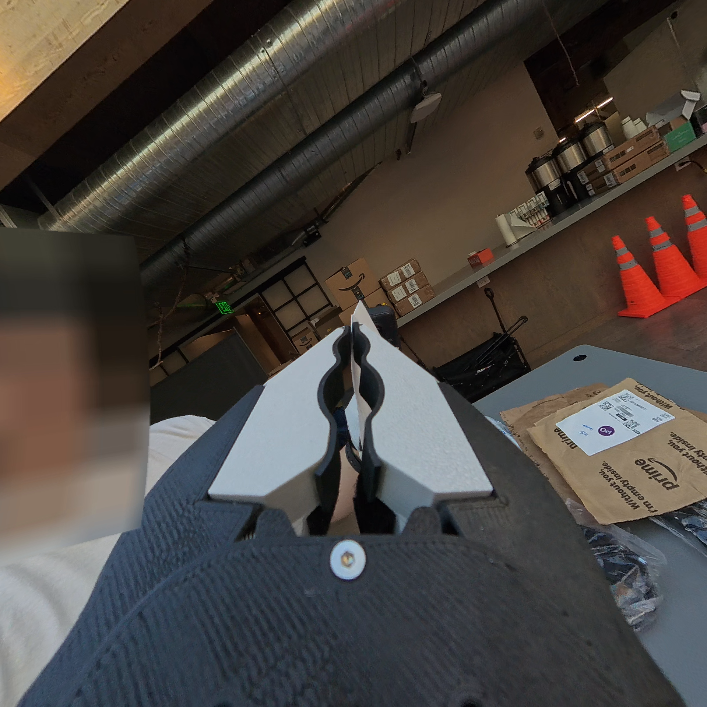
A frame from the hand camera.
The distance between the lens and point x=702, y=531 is 0.39 m.
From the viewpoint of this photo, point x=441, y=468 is 0.07 m away.
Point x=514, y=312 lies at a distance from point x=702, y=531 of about 2.71 m.
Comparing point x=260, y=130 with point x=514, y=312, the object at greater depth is point x=514, y=312.
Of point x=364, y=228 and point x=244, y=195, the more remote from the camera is point x=364, y=228.
